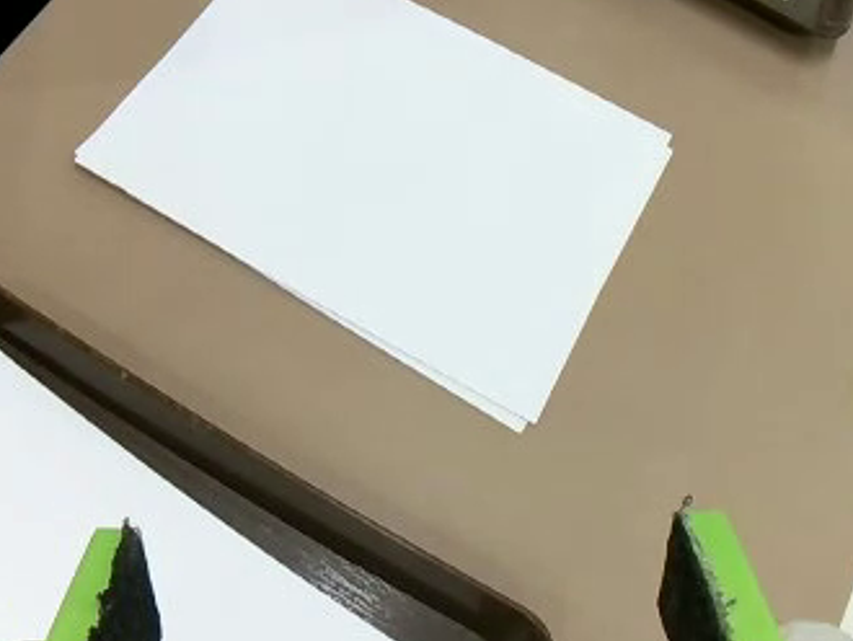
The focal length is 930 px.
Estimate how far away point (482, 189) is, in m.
0.54
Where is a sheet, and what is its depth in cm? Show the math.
Pixel: (417, 179)
Endpoints: (164, 59), (600, 284)
Size in pixels = √((600 - 164)² + (284 - 59)²) = 491 px
Physical size ≈ 29.3 cm
Distance from the camera = focal length × physical size / size in pixels = 930 × 29.3 / 491 = 55.5 cm
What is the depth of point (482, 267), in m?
0.52
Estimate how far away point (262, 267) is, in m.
0.50
